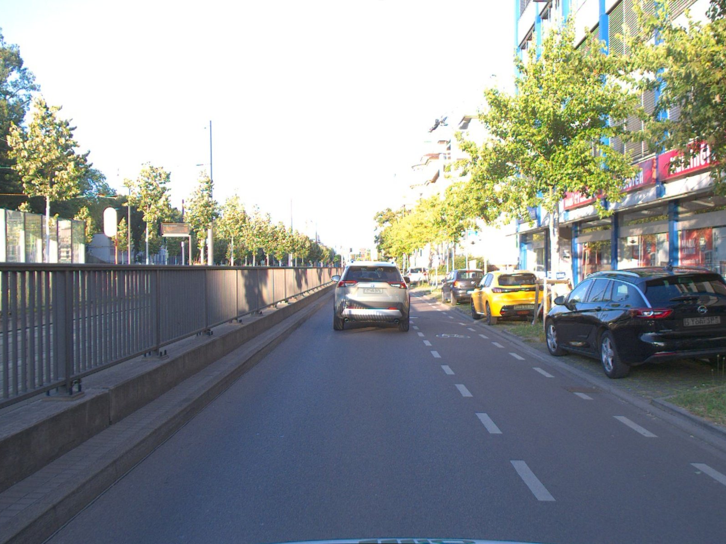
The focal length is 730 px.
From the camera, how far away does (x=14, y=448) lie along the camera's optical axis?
4.49 m

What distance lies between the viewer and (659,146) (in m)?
7.53

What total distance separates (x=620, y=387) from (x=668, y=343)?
2.80ft

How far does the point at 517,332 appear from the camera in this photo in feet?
55.4

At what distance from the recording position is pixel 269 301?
56.0 feet

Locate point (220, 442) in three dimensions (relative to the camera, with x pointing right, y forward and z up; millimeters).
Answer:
(-1238, 6393, -1411)

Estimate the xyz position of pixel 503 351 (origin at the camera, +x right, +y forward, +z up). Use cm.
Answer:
(273, 1411, -145)

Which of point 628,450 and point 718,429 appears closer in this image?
point 628,450

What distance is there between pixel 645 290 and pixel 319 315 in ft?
45.9

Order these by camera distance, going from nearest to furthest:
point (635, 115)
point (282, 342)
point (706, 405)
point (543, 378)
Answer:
point (706, 405)
point (543, 378)
point (282, 342)
point (635, 115)

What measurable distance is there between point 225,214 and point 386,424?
4535 cm

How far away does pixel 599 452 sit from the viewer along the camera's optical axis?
630cm

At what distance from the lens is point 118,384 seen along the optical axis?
21.1 feet

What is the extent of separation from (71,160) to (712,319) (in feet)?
58.5

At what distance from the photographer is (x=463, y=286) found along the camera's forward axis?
30.2 metres

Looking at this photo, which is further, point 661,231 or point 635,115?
point 661,231

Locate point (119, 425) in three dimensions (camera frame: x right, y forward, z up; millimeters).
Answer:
(-2029, 6152, -1222)

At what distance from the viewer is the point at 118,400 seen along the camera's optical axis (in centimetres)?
626

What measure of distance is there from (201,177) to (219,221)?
9.68 meters

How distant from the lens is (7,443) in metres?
4.47

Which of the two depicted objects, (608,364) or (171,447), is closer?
(171,447)

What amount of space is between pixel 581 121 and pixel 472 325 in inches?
263

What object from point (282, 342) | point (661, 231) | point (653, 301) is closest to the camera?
point (653, 301)
